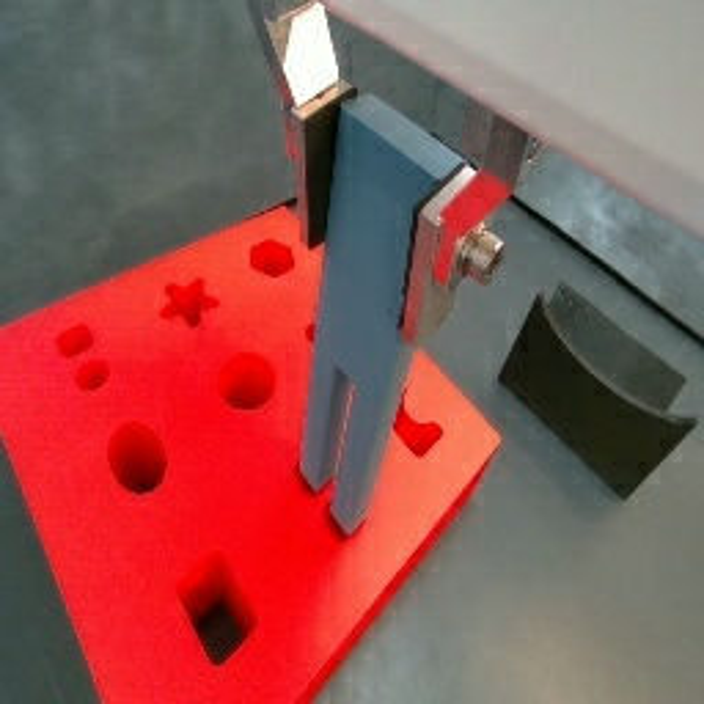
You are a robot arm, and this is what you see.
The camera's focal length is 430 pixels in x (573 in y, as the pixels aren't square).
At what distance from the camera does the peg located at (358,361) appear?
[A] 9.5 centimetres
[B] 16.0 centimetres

B

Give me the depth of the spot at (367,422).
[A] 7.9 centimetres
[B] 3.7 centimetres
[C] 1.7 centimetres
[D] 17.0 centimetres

D

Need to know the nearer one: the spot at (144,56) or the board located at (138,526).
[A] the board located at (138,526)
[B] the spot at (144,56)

A

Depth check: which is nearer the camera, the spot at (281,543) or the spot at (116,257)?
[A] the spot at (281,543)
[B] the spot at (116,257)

A

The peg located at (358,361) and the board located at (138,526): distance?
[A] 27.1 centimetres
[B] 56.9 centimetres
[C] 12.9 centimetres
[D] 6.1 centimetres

C

